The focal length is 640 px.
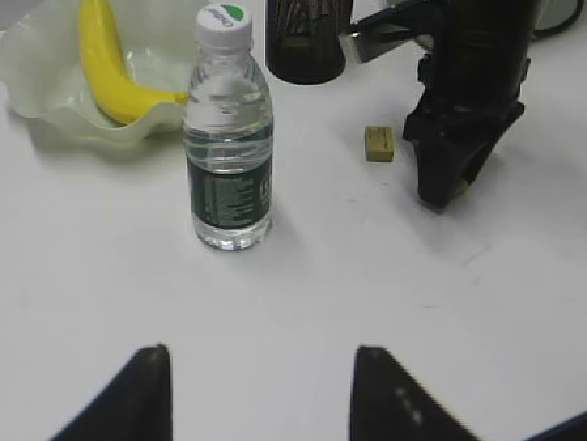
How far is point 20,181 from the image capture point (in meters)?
0.495

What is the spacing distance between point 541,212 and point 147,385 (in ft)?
1.477

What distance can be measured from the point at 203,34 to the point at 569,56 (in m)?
0.437

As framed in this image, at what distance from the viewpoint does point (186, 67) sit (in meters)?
0.602

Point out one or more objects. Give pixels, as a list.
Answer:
- black mesh pen holder [310,15]

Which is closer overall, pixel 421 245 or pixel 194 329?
pixel 194 329

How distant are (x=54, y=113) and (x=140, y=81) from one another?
0.413 feet

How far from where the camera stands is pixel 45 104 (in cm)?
55.2

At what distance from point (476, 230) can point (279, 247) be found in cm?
14.5

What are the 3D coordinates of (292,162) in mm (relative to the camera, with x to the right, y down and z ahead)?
(-1, -47, 523)

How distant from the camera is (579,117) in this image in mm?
579

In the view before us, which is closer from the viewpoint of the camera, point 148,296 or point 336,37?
point 148,296

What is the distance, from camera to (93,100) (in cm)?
56.0

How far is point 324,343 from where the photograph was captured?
40.8cm

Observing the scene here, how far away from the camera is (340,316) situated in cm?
42.3

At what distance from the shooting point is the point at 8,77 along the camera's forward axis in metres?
0.514

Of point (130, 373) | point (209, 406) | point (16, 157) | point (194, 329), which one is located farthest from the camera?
point (16, 157)

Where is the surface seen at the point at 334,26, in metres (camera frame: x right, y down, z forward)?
(0.035, -0.168, 0.565)
